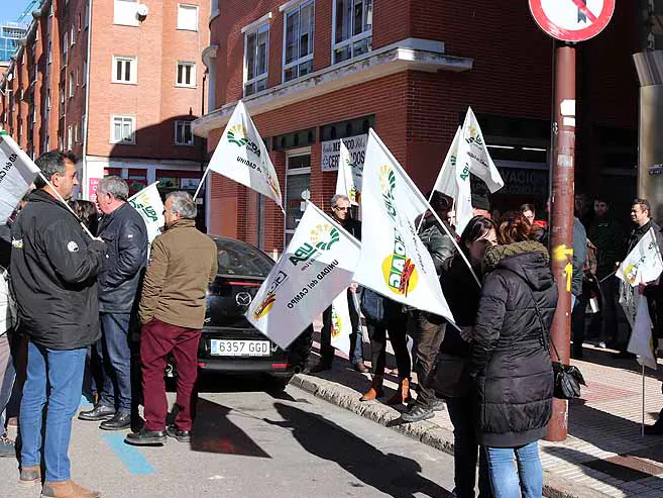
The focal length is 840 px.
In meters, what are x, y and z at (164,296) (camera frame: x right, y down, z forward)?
(-1.25, 0.36, 6.42)

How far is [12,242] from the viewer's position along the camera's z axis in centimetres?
532

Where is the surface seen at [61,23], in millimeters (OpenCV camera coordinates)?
(-16592, -13864, 52861)

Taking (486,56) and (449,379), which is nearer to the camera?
(449,379)

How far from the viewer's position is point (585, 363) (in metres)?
9.87

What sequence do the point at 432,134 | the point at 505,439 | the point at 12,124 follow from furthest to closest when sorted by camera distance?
the point at 12,124 > the point at 432,134 > the point at 505,439

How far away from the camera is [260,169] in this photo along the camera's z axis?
8.95 metres

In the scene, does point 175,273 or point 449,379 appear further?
point 175,273

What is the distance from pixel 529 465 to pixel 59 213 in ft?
10.3

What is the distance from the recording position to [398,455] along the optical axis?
21.4 ft

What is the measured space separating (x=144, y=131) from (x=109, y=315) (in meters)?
36.3

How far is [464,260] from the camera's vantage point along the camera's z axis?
4.98m

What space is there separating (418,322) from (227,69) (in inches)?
733

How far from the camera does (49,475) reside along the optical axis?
521 cm

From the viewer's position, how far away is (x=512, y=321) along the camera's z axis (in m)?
4.31

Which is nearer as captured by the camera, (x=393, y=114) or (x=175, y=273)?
(x=175, y=273)

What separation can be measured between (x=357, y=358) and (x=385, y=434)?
8.66 feet

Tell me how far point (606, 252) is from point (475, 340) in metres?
7.01

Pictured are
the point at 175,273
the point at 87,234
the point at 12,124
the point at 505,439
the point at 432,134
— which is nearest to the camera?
the point at 505,439

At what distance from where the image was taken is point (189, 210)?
6.50 metres

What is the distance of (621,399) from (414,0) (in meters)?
9.41

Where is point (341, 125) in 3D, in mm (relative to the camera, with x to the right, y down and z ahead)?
(219, -2598, 17707)

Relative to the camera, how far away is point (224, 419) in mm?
7531
